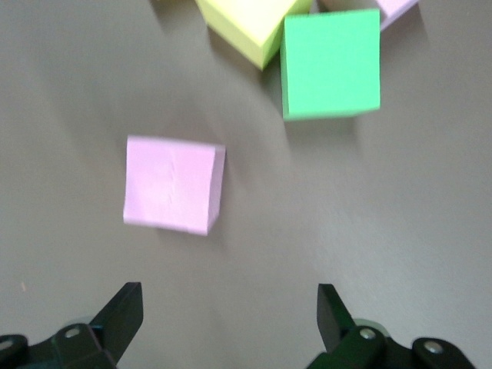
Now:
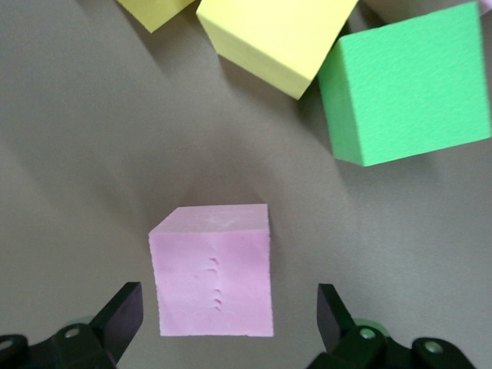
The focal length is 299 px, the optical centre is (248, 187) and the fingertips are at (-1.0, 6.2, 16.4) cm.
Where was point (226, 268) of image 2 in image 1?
[180, 174]
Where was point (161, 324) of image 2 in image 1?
[125, 209]
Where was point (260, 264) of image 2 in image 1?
[205, 175]
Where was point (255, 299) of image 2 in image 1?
[197, 201]
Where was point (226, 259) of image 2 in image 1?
[180, 167]
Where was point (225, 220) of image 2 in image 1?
[187, 143]
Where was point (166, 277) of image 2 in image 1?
[135, 174]
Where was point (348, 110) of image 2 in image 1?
[285, 73]
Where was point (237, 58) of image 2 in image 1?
[218, 27]
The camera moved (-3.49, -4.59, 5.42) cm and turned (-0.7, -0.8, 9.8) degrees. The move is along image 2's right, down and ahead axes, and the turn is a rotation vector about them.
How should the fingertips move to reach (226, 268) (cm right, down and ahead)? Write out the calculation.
Same point in image 1: (180, 174)
Lens distortion: small
Without the rotation = (180, 174) rotated by (0.7, 0.8, -9.8) degrees = (183, 182)
Parallax in y = 182 - 268 = -86 px
Pixels from centre = 182 - 187 = -5 px
Depth = (focal length · move down - pixels from centre · move ahead) / parallax = (299 · (-4.59) - (-5) · 5.42) / (-86) = (-1372.41 - (-27.1)) / (-86) = -1345.31 / (-86) = 15.6 cm
Right of the camera = (x - centre x) · depth / focal length = (226 - 248) · 15.6 / 299 = -1.1 cm
Down from the camera = (y - centre y) · depth / focal length = (268 - 187) · 15.6 / 299 = 4.2 cm
From the fingertips = (right, down, depth) - fingertips = (-1.1, 4.2, 15.6) - (-1.0, 6.2, 16.4) = (-0.1, -2.0, -0.8) cm
Would closing now pinch that exact spot? no
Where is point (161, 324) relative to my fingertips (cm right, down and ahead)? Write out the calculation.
Same point in image 1: (125, 209)
Lens distortion: small
Without the rotation = (125, 209) rotated by (0.7, 0.8, -9.8) degrees = (135, 225)
Parallax in y = 225 - 324 = -99 px
Pixels from centre = 225 - 187 = 38 px
Depth = (focal length · move down - pixels from centre · move ahead) / parallax = (299 · (-4.59) - 38 · 5.42) / (-99) = (-1372.41 - 205.96) / (-99) = -1578.37 / (-99) = 15.9 cm
Right of the camera = (x - centre x) · depth / focal length = (161 - 248) · 15.9 / 299 = -4.6 cm
Down from the camera = (y - centre y) · depth / focal length = (324 - 187) · 15.9 / 299 = 7.3 cm
From the fingertips = (right, down, depth) - fingertips = (-4.6, 7.3, 15.9) - (-1.0, 6.2, 16.4) = (-3.6, 1.1, -0.5) cm
Would closing now pinch that exact spot? maybe
